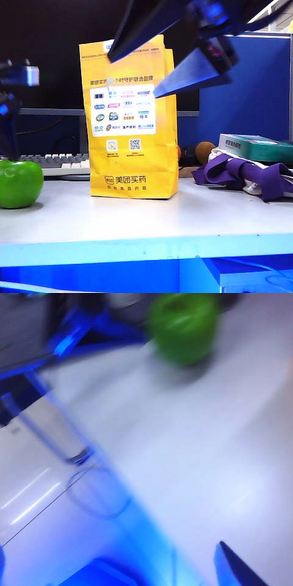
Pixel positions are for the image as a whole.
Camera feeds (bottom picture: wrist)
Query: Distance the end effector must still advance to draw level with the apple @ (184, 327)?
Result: Measured along the approach axis, the fingertips are short of the apple @ (184, 327) by 24.3 cm.
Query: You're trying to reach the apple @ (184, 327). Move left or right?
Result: Relative to the gripper, the apple @ (184, 327) is on the right.
